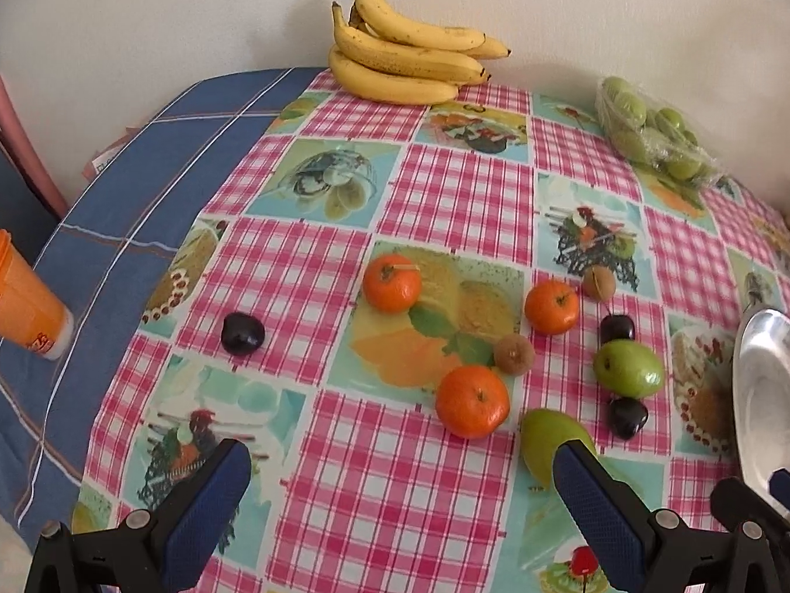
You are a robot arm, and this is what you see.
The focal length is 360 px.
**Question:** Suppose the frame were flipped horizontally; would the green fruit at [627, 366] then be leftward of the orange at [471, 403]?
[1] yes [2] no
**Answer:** [1]

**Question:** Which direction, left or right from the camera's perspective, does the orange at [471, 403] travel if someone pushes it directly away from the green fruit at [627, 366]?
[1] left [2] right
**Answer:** [1]

